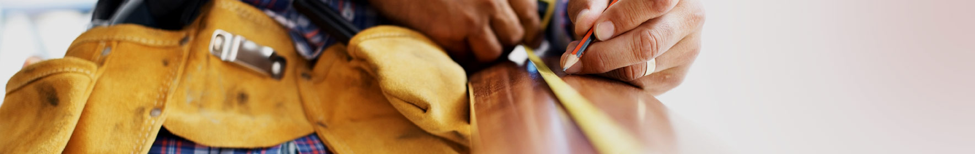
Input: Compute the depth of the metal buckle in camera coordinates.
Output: It's about 47.3 centimetres away.
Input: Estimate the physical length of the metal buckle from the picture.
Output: It's about 6.0 centimetres long.
